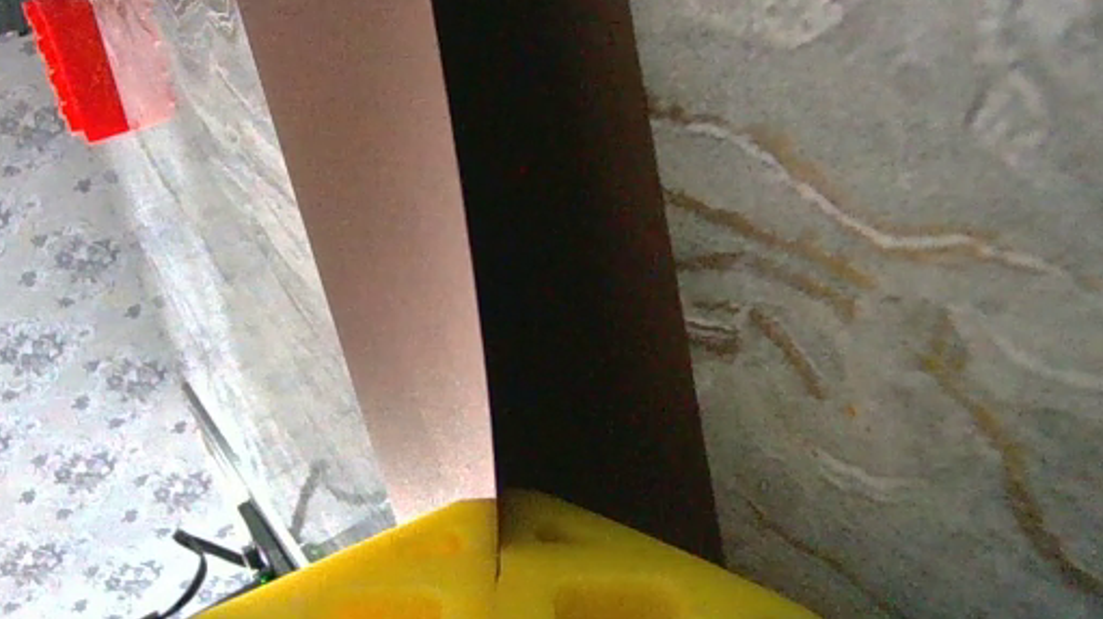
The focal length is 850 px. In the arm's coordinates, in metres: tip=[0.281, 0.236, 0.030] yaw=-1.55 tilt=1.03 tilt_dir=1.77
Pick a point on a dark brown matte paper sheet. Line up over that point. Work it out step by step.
Dark brown matte paper sheet: at (521, 147)
Spot straight below the gripper: (598, 481)
Gap right in the image ≈ -0.015 m
Gap up in the image ≈ 0.038 m
Image right, in the arm's axes = (cos(yaw), sin(yaw)) = (cos(-1.55), sin(-1.55)) = (0.021, -1.000)
Image up, in the arm's axes = (-sin(yaw), cos(yaw)) = (1.000, 0.021)
Move = gap right * image right + gap up * image up = -0.015 * (0.021, -1.000) + 0.038 * (1.000, 0.021) = (0.038, 0.016) m
Goal = tip + move = (0.281, 0.236) + (0.038, 0.016) = (0.319, 0.252) m
Length of the move = sqrt(0.038^2 + 0.016^2) = 0.041 m
Lined up before moving (within 0.02 m)? 0.041 >= 0.02, so no
